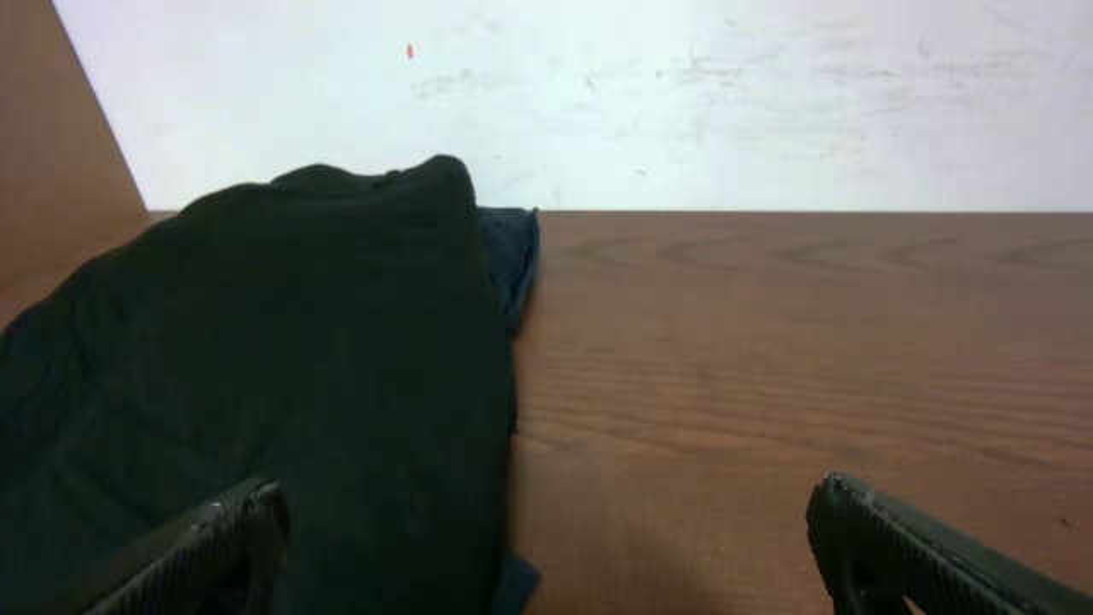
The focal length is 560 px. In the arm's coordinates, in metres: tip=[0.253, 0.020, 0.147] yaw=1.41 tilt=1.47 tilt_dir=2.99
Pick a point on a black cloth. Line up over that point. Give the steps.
Black cloth: at (270, 344)
Going straight down, the gripper lands: below the image
Error right in the image ~ -0.148 m
Error up in the image ~ 0.170 m
Image right, in the arm's axes = (cos(yaw), sin(yaw)) = (cos(1.41), sin(1.41)) = (0.160, 0.987)
Image up, in the arm's axes = (-sin(yaw), cos(yaw)) = (-0.987, 0.160)
Move = error right * image right + error up * image up = -0.148 * (0.160, 0.987) + 0.170 * (-0.987, 0.160) = (-0.191, -0.119) m
New position = tip + move = (0.253, 0.020) + (-0.191, -0.119) = (0.062, -0.099) m
Distance to move = sqrt((-0.191)**2 + (-0.119)**2) = 0.225 m
Lined up before moving (within 0.02 m)? 0.225 >= 0.02, so no
